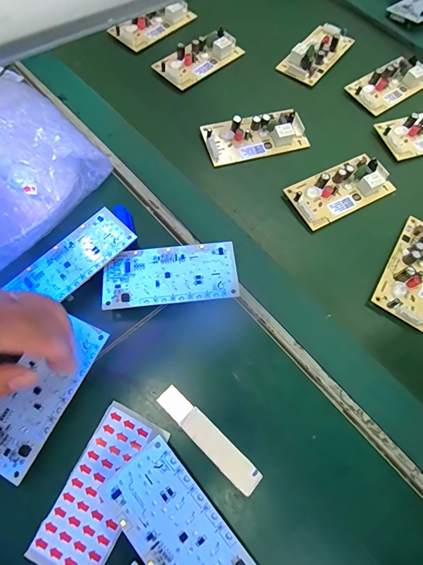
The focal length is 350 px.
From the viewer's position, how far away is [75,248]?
12.07 inches

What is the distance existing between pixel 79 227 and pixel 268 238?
0.18 m

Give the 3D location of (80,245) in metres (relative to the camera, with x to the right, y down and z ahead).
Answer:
(-0.116, -0.032, 0.307)

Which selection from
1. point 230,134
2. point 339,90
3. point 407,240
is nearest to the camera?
point 407,240

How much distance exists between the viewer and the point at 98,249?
0.992 feet

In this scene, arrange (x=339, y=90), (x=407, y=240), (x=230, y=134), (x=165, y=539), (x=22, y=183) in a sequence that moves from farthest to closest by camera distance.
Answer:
(x=339, y=90), (x=230, y=134), (x=407, y=240), (x=22, y=183), (x=165, y=539)

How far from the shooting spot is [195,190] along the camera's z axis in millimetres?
362

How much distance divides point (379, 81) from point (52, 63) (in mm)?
390

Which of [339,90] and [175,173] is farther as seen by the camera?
[339,90]

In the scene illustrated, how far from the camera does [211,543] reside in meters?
0.23

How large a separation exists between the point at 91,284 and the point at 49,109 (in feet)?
0.59

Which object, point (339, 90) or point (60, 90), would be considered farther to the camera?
point (339, 90)

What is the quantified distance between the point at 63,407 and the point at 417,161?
43.8 cm

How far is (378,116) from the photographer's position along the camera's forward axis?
424 mm

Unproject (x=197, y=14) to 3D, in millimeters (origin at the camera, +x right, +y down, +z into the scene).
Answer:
(-20, -377, 489)

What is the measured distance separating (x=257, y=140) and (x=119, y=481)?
1.162 feet

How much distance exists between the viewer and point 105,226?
31.1cm

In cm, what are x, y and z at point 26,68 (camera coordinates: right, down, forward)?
(-21.3, -24.7, 39.9)

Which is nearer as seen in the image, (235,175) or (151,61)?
(235,175)

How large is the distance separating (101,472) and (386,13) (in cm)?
66.6

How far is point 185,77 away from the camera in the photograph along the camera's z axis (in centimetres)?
42.5

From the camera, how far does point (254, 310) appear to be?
309 mm

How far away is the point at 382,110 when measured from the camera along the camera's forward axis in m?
0.43
